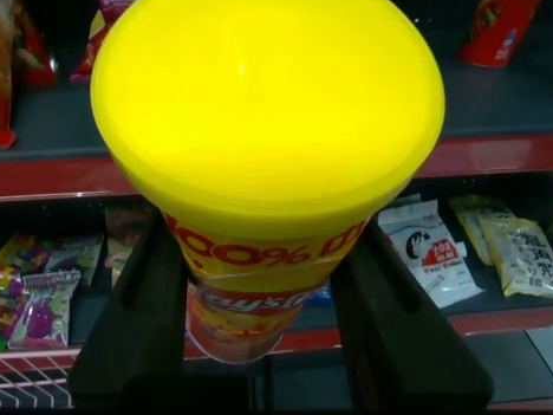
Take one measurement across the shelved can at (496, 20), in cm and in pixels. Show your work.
Actual size ≈ 6.9 cm
Opposite edges: (475, 10), (524, 35)
Size in the image = √((524 - 475)² + (35 - 10)²) = 55 px
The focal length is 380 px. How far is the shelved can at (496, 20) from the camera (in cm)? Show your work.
Depth = focal length × actual size / size in the image = 380 × 6.9 / 55 = 47.7 cm
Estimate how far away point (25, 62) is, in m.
0.494
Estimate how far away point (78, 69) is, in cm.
50.5
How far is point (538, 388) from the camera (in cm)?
104.8
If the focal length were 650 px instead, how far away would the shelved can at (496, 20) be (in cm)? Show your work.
Depth = focal length × actual size / size in the image = 650 × 6.9 / 55 = 81.5 cm
